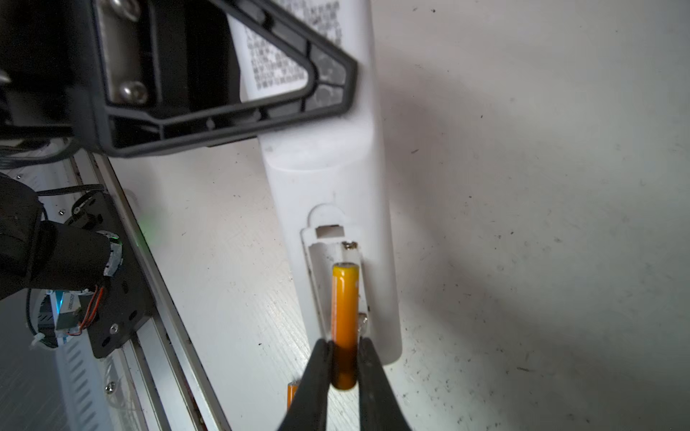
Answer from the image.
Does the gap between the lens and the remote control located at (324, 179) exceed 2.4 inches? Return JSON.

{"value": true}

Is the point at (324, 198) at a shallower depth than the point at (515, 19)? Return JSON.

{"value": true}

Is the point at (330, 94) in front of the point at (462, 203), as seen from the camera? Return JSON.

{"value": true}

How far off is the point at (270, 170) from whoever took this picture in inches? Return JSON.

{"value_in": 3.8}

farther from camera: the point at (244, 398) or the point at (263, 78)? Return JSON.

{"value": "point at (244, 398)"}

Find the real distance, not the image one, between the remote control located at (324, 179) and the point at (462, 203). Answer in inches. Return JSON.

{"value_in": 6.8}

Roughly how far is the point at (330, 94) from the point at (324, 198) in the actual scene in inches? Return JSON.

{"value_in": 1.4}

